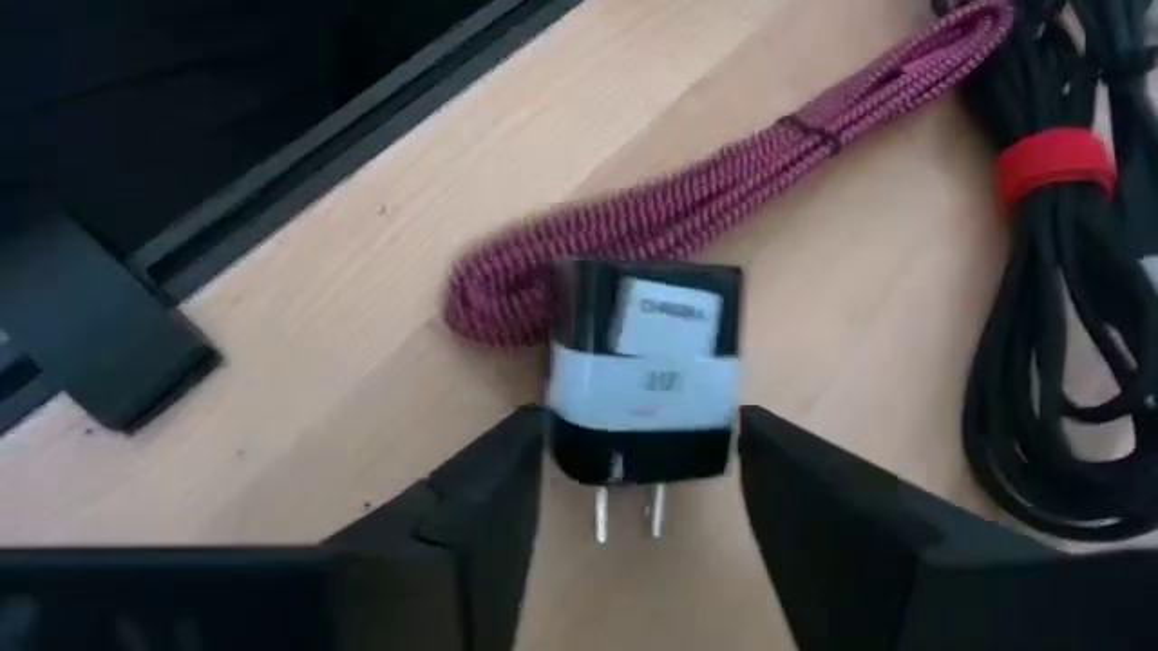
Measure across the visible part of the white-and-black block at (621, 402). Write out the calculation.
Real size ~ 3.4 cm
Edges: (546, 399), (736, 407)
Size in the image = sqrt((736 - 546)**2 + (407 - 399)**2) = 190 px
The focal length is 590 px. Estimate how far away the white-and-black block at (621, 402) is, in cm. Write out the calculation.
Distance = focal length * real size / size in the image = 590 * 3.4 / 190 = 10.6 cm
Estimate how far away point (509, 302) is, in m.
0.131
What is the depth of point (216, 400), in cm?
12.7
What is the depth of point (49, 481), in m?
0.118
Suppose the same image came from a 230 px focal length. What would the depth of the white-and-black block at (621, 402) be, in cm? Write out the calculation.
Distance = focal length * real size / size in the image = 230 * 3.4 / 190 = 4.1 cm
